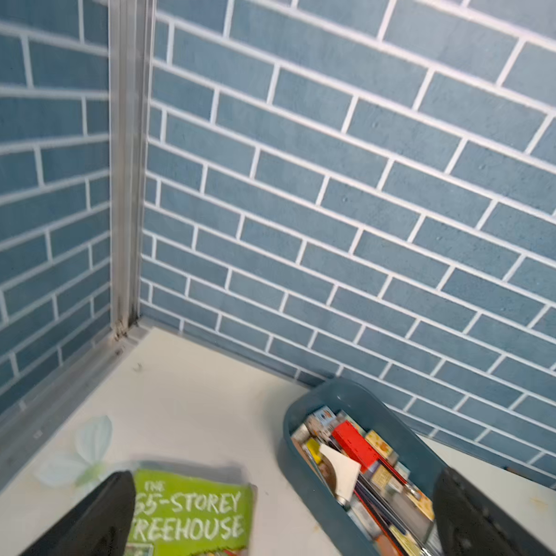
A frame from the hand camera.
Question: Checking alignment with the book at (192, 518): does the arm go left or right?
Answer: left

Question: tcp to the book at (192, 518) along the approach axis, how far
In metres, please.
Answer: 0.114 m

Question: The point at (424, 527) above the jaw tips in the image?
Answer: no

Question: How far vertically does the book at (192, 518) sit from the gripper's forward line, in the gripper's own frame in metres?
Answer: down: 0.219 m

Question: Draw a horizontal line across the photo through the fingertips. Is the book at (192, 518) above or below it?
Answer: below

